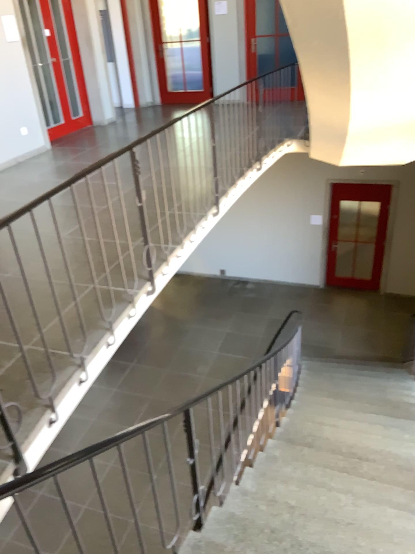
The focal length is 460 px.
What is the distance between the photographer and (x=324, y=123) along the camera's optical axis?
4.26 metres

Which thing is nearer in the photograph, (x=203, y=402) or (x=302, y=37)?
(x=203, y=402)

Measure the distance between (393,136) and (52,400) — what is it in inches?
143

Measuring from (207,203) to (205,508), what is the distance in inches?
95.5

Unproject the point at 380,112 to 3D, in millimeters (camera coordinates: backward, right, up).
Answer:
(-3746, 1402, 1276)

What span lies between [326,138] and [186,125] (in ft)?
5.80

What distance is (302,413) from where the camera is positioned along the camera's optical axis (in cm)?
468

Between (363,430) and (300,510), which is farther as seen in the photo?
(363,430)

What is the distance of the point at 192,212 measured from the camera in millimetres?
3973

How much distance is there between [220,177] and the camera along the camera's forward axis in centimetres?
421

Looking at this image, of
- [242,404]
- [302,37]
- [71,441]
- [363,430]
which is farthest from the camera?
[363,430]

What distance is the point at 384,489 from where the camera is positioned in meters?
3.32

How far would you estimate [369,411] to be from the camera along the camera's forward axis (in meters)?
4.93

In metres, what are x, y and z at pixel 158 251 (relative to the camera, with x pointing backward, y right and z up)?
(-3.60, -0.38, 0.15)

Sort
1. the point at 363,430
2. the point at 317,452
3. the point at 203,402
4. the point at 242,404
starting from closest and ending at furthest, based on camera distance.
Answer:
1. the point at 203,402
2. the point at 242,404
3. the point at 317,452
4. the point at 363,430

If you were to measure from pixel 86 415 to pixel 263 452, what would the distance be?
6.04ft

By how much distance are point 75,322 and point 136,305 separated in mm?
417

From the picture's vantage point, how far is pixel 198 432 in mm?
2537

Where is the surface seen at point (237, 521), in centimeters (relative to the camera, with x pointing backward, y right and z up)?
(-269, 18, -145)

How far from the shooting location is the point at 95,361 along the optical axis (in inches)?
97.6

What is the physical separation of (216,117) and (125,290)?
6.11 feet

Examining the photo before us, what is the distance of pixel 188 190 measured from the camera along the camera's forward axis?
3643 millimetres

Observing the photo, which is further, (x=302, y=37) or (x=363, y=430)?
(x=363, y=430)
